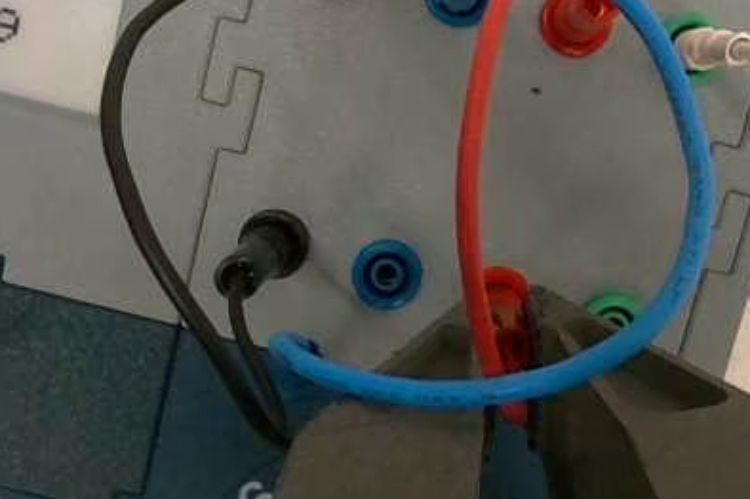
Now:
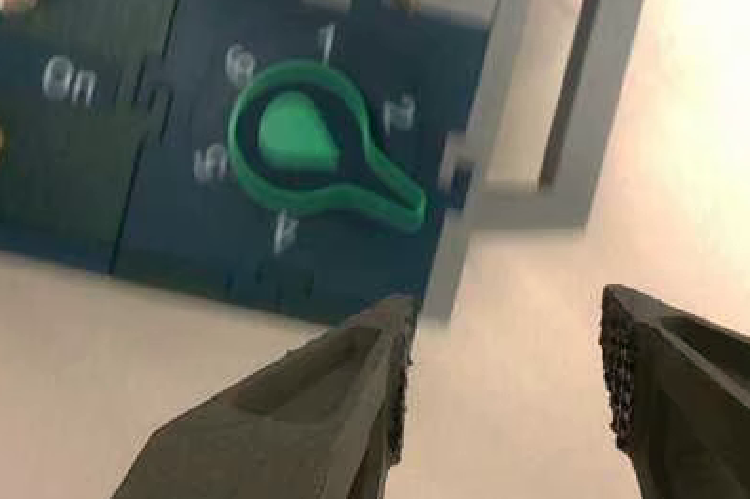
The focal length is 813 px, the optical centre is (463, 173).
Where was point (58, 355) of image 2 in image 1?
out of view
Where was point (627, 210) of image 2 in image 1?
out of view
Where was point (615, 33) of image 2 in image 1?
out of view
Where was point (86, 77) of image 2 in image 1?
out of view
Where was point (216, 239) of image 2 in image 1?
out of view
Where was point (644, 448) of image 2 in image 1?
on the gripper
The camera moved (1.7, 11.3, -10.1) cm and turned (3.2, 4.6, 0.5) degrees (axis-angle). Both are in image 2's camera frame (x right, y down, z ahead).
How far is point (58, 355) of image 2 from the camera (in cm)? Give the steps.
In image 1: out of view, so can't triangulate
Depth ≈ 34.0 cm
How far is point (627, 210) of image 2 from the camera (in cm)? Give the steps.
In image 1: out of view, so can't triangulate
Depth ≈ 35.9 cm
